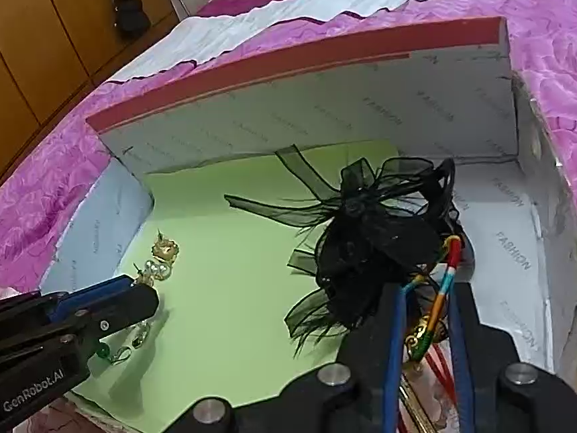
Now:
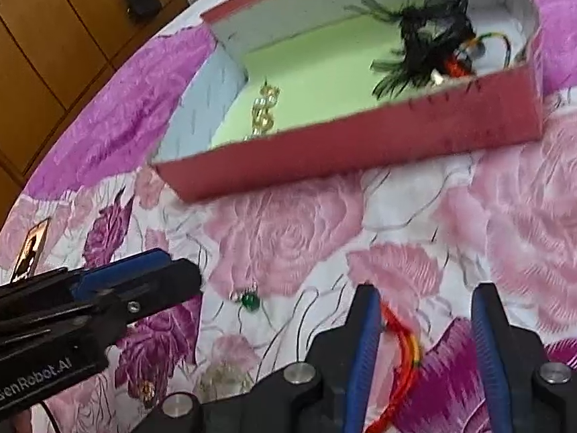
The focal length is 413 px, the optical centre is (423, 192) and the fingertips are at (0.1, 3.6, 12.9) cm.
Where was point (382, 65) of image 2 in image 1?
[308, 262]
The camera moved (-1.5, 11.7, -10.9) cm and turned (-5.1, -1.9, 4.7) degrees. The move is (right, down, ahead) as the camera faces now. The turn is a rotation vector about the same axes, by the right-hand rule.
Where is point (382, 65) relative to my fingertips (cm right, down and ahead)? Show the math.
Match in image 1: (308, 262)
Lens distortion: small
Without the rotation = (308, 262) rotated by (5.1, 1.9, -4.7) degrees = (328, 233)
Parallax in y = 233 - 65 = 168 px
Pixels from centre = 233 - 192 = 41 px
Depth = (focal length * move down - pixels from centre * move ahead) / parallax = (413 * 11.7 - 41 * (-10.9)) / 168 = (4832.1 - (-446.9)) / 168 = 5279 / 168 = 31.4 cm
Right of the camera: about -3.3 cm
Down from the camera: about -10.0 cm
Offset = (right, down, depth) - fingertips = (-3.3, -10.0, 31.4) - (0.1, 3.6, 12.9) = (-3.4, -13.6, 18.5) cm
Would the fingertips close on that exact spot? no
